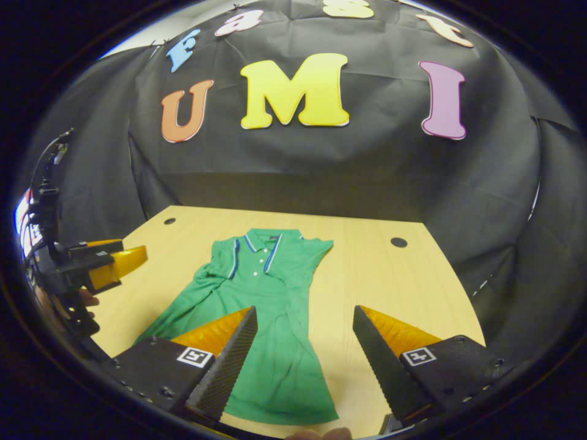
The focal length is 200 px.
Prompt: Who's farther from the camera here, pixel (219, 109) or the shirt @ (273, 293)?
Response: Pixel (219, 109)

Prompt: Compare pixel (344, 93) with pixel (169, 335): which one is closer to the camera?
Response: Pixel (169, 335)

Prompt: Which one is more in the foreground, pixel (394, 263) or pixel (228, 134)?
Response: Pixel (394, 263)

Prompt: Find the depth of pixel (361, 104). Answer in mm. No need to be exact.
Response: 442 millimetres

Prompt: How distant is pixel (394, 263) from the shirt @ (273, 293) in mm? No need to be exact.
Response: 317 millimetres

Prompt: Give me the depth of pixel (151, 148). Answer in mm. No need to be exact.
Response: 687 millimetres

